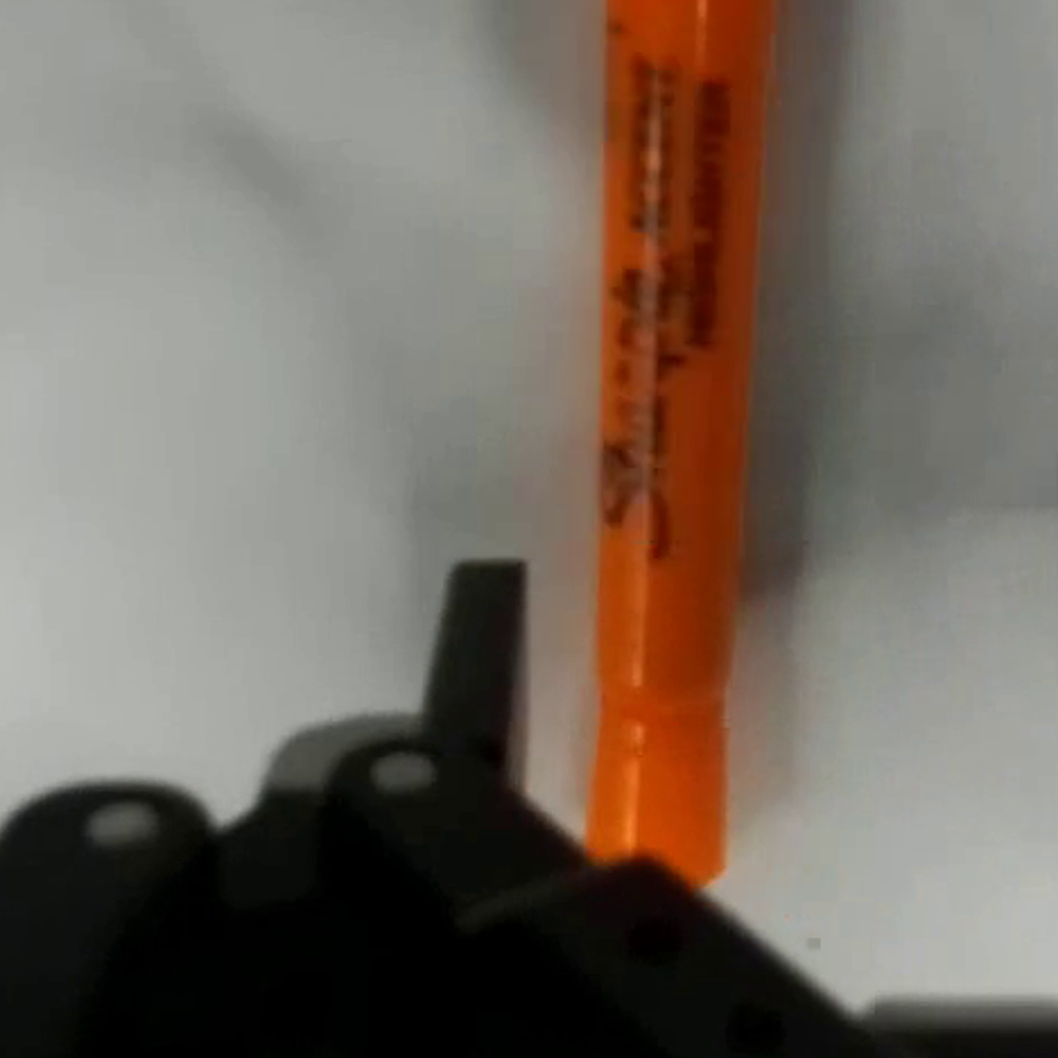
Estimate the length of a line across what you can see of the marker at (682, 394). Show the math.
Actual size ≈ 1.7 cm
Edge pixels: (600, 391), (749, 398)
Apparent size = √((749 − 600)² + (398 − 391)²) = 149 px
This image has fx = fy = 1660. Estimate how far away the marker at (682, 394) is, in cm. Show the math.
Depth = focal length × actual size / apparent size = 1660 × 1.7 / 149 = 18.9 cm
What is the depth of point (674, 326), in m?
0.188
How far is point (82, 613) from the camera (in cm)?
21.9
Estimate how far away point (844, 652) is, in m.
0.214
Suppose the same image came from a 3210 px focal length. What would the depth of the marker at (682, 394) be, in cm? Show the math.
Depth = focal length × actual size / apparent size = 3210 × 1.7 / 149 = 36.6 cm
